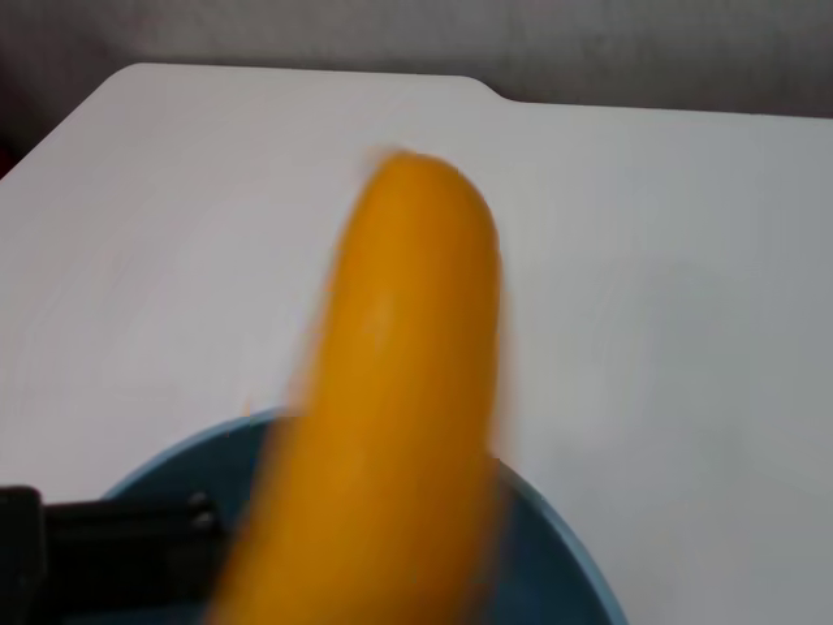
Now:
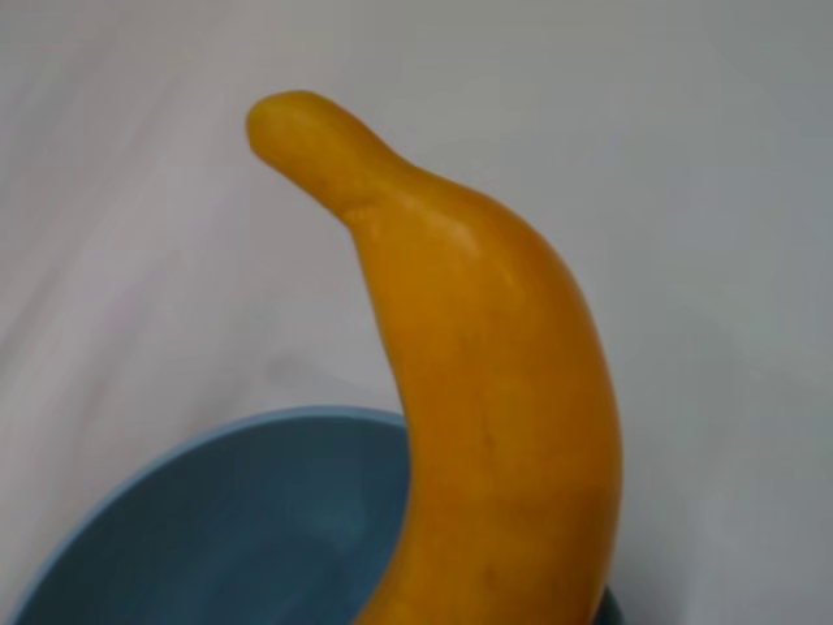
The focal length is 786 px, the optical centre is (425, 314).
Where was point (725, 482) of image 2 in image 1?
out of view
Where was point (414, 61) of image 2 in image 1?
[598, 270]
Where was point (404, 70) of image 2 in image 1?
[587, 278]
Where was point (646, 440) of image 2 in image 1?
out of view
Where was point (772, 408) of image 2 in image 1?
out of view
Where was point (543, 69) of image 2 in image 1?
[728, 296]
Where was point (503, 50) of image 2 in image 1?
[687, 271]
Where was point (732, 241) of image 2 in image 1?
out of view
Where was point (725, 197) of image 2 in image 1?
out of view
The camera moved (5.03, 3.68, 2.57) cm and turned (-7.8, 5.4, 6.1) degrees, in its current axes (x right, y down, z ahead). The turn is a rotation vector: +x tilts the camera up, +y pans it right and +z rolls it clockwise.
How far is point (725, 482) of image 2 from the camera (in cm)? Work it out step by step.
In image 1: out of view, so can't triangulate
Depth ≈ 25.3 cm
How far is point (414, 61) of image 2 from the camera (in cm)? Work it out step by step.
In image 1: (598, 270)
Lens distortion: small
With the camera's turn undone = (598, 270) rotated by (7.8, -5.4, -6.1) degrees = (513, 148)
Disparity in x = 513 − 414 = 99 px
Pixels from centre = 513 − 425 = 88 px
Depth = (focal length × move right − pixels from centre × move ahead) / disparity = (786 × 5.03 − 88 × 2.57) / 99 = (3953.58 − 226.16) / 99 = 3727.42 / 99 = 37.7 cm
